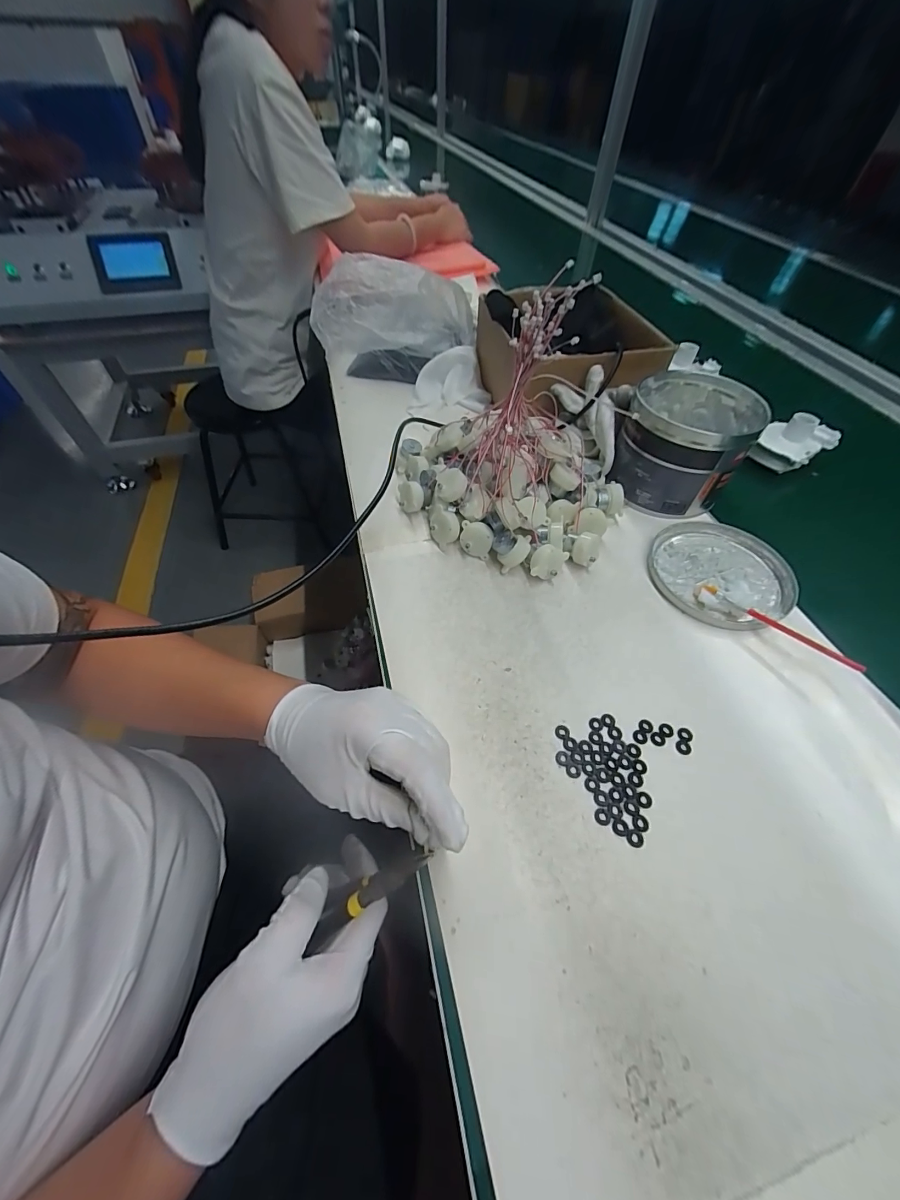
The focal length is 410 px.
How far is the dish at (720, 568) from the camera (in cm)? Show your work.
Opposite edges: (652, 540), (793, 610)
Actual span: about 15.6 cm
Span in the image = sqrt((793 - 652)^2 + (610 - 540)^2) = 157 px
Depth = focal length * actual span / span in the image = 410 * 15.6 / 157 = 40.7 cm
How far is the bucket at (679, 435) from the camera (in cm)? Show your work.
Opposite edges: (722, 376), (633, 506)
Actual span: about 17.7 cm
Span in the image = sqrt((722 - 633)^2 + (506 - 376)^2) = 158 px
Depth = focal length * actual span / span in the image = 410 * 17.7 / 158 = 45.9 cm
